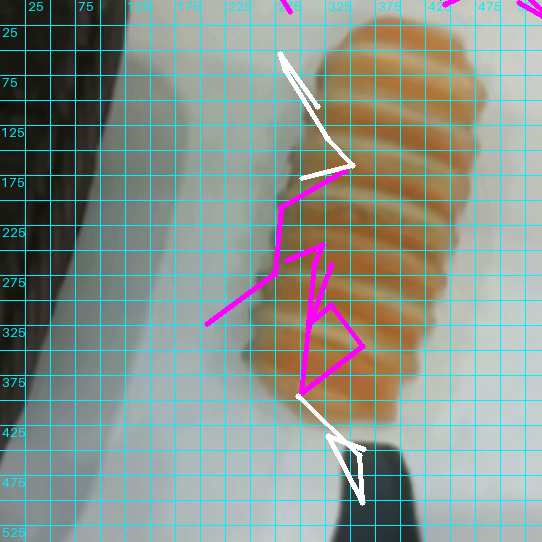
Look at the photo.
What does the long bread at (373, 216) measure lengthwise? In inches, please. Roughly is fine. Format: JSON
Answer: {"answer_in": 6}
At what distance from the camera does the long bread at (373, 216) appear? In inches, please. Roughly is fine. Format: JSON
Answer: {"answer_in": 12}
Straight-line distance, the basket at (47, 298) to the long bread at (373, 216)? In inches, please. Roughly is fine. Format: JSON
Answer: {"answer_in": 4}
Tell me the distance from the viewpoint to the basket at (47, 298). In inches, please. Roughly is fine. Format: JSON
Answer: {"answer_in": 11}
